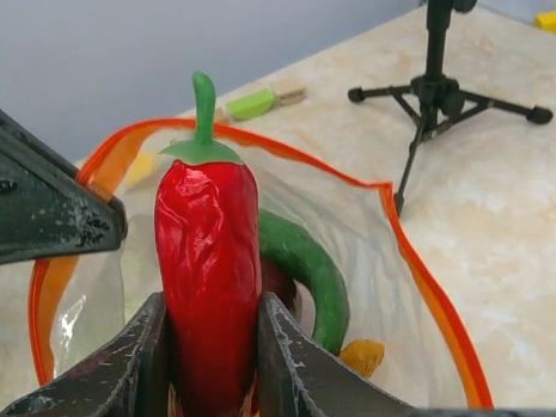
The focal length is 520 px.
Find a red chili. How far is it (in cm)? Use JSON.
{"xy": [207, 192], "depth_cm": 11.8}
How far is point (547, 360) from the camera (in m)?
0.34
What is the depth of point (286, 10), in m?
0.68
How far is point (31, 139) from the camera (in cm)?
15.7
